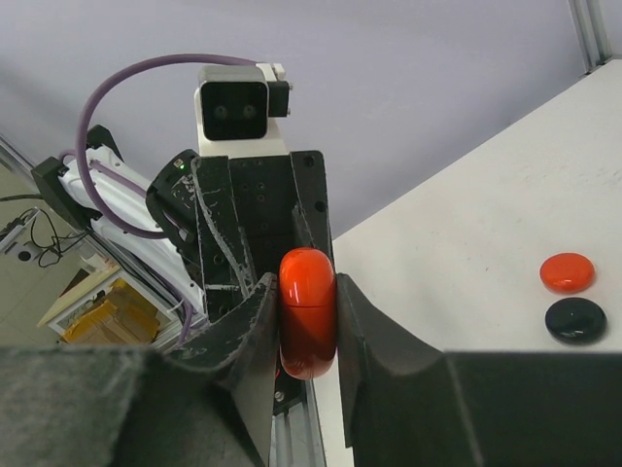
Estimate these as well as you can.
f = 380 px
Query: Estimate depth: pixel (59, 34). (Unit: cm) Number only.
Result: 62.9
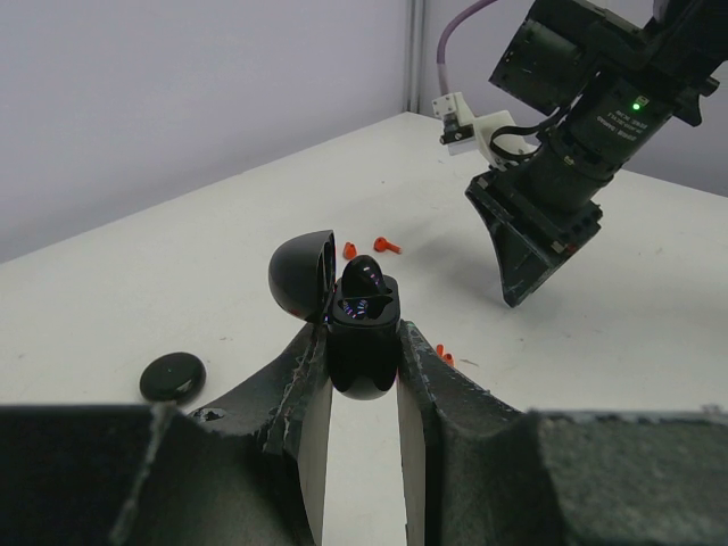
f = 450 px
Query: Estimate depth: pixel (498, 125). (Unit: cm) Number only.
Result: 38.6
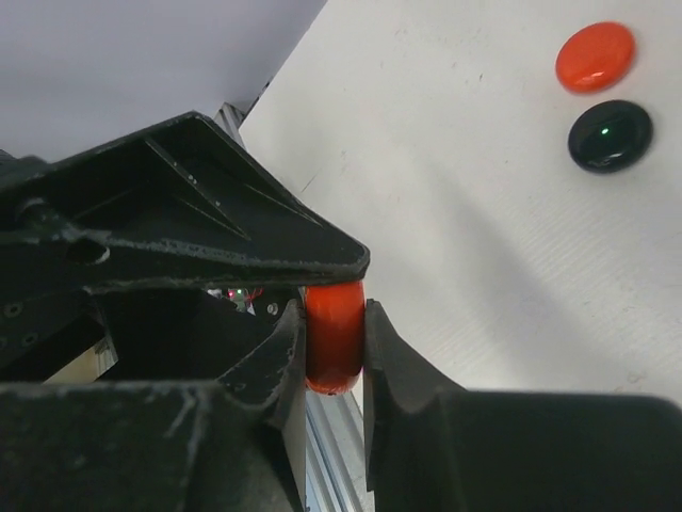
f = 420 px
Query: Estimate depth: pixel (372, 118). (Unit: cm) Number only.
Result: 44.9
